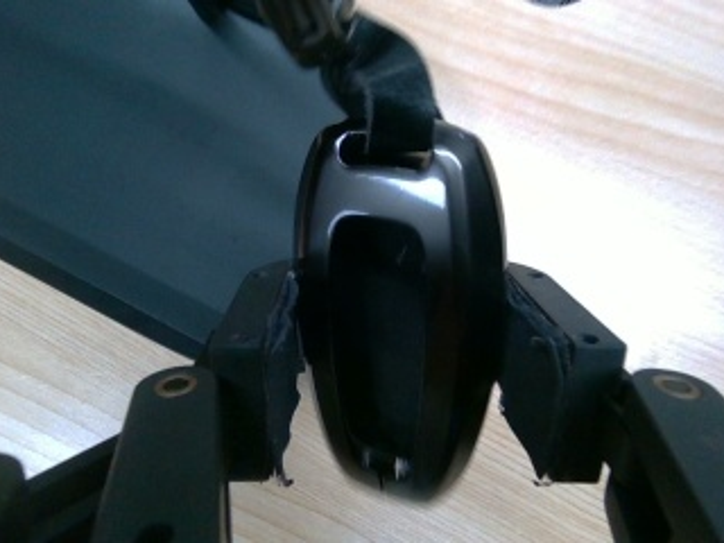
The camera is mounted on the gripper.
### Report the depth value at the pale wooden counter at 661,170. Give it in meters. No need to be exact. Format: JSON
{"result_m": 0.22}

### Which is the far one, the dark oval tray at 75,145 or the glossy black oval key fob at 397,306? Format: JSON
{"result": "dark oval tray"}

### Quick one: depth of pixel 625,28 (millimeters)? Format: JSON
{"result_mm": 227}

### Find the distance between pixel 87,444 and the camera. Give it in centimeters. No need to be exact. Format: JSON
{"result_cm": 22}

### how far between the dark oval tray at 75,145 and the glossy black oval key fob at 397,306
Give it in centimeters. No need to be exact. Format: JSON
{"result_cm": 22}

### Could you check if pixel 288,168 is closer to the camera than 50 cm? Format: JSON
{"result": true}

